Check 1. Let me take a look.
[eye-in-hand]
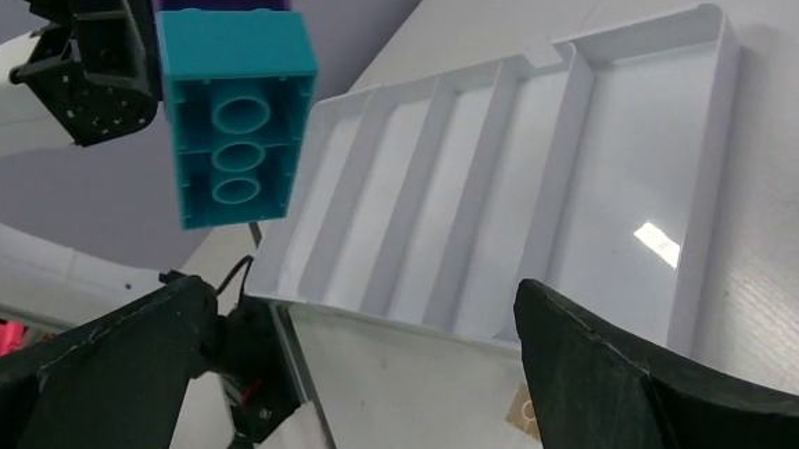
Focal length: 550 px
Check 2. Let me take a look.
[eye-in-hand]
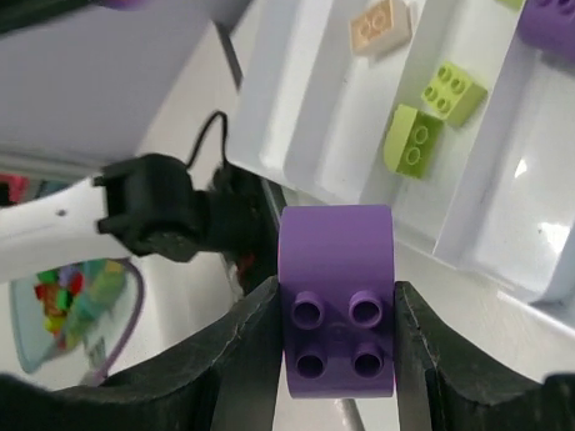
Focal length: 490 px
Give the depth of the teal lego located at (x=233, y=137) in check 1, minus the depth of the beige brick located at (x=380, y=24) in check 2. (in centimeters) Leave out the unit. -26.4
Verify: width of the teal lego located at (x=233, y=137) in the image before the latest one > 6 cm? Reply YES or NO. NO
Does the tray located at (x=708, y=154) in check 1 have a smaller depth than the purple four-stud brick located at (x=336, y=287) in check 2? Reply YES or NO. NO
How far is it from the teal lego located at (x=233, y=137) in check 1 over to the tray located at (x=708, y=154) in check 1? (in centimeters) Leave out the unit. 33.6
